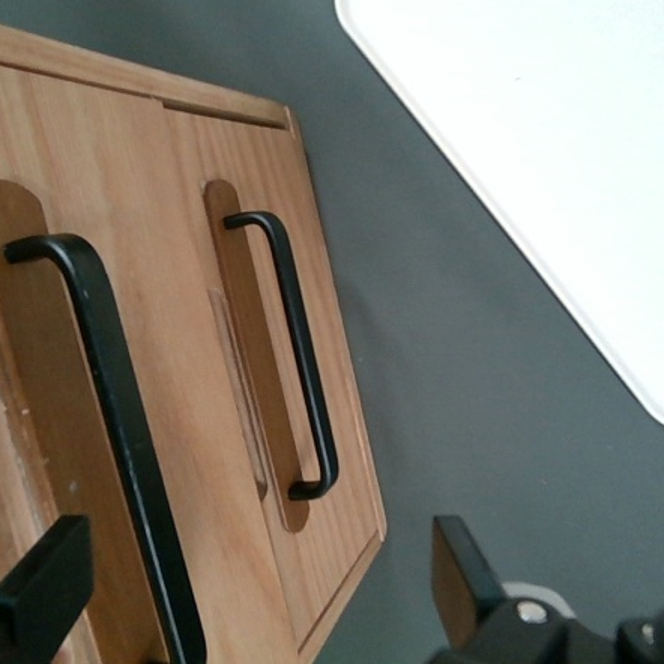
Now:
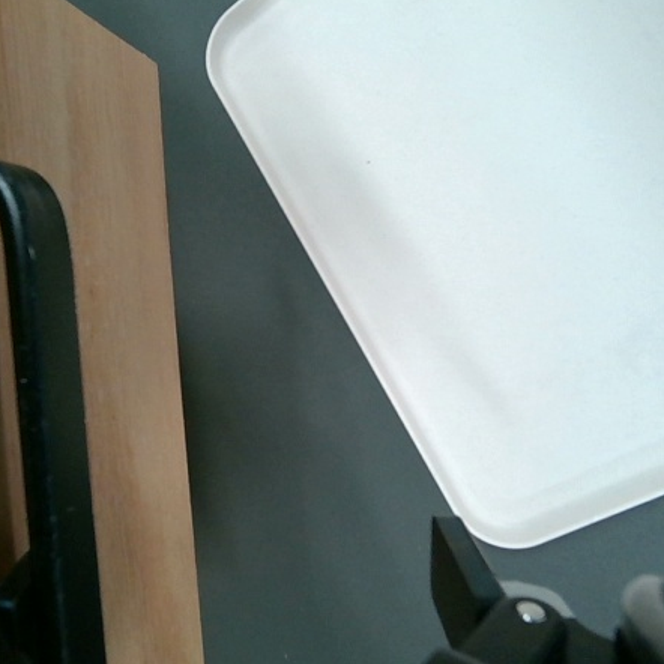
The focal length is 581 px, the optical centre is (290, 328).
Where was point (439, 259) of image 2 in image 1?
[606, 163]
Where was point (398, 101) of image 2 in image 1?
[547, 7]
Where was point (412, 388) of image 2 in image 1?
[588, 295]
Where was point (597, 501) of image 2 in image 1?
out of view
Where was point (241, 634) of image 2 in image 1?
hidden
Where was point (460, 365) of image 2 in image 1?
[638, 266]
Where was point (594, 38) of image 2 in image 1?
out of view
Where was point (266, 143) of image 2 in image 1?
[409, 76]
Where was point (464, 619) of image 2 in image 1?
on the gripper
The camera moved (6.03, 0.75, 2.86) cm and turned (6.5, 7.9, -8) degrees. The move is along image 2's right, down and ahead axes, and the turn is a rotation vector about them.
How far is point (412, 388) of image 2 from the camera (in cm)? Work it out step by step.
Match in image 1: (588, 295)
Lens distortion: small
Corrected for the turn = (588, 295) rotated by (-6.5, -7.9, 8) degrees = (491, 395)
Disparity in x = 491 - 412 = 79 px
Pixels from centre = 491 - 290 = 201 px
Depth = (focal length · move right - pixels from centre · move ahead) / disparity = (581 · 6.03 - 201 · 2.86) / 79 = (3503.43 - 574.86) / 79 = 2928.57 / 79 = 37.1 cm
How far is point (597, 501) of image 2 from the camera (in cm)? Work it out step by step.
Match in image 1: out of view, so can't triangulate
Depth by eye ≈ 32.6 cm
